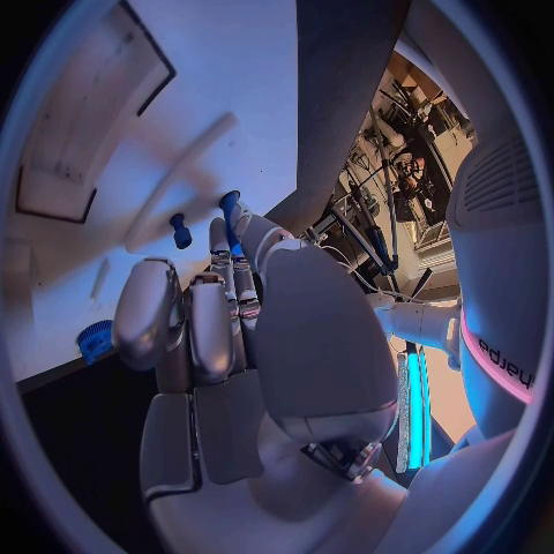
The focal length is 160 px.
Okay, the surface at (x=221, y=196) versus the surface at (x=181, y=231): which one's closer to the camera? Reply in plain English. Between the surface at (x=221, y=196) and the surface at (x=181, y=231), the lens is nearest to the surface at (x=181, y=231).
What distance separates the surface at (x=156, y=150) from the camera? No need to be exact. Reply in plain English. The range from the camera to the surface at (x=156, y=150) is 0.06m.
Does the gap between the lens and the surface at (x=196, y=120) exceed 0.16m? Nope
Quick one: depth of the surface at (x=186, y=233)? No need to be exact. Reply in plain English. The surface at (x=186, y=233) appears at a camera distance of 0.11m.
For this image, is the camera closer to the surface at (x=314, y=163) or not, when compared with the surface at (x=293, y=103)? Nope
Length of the straight line joining the surface at (x=221, y=196) and the surface at (x=314, y=163)? No need to be exact. Reply in plain English. The distance of the surface at (x=221, y=196) from the surface at (x=314, y=163) is about 0.15m.
Distance from the surface at (x=181, y=231) to the surface at (x=293, y=103)? No need to be exact. Reply in plain English. From the surface at (x=293, y=103) to the surface at (x=181, y=231) it is 0.12m.
